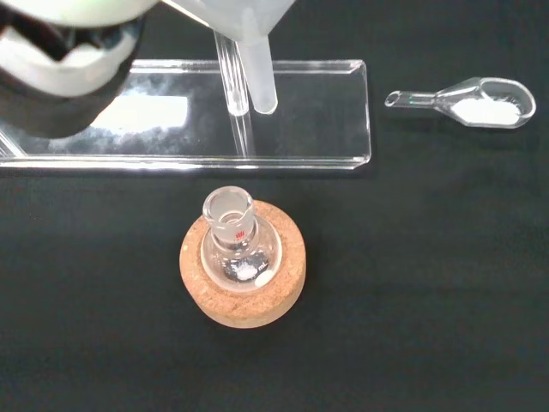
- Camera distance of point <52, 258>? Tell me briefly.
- It's roughly 35.8 centimeters from the lens.
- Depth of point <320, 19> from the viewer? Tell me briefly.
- 45.0 centimeters, roughly.
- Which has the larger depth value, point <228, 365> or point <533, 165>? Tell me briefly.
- Point <533, 165> is the more distant one.
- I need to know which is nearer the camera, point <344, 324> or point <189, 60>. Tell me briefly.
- It's point <344, 324>.
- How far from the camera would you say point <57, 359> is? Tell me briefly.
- 32.7 centimeters from the camera.
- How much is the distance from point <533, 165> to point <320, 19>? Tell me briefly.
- approx 20.9 centimeters
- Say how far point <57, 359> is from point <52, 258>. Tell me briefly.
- approx 6.9 centimeters
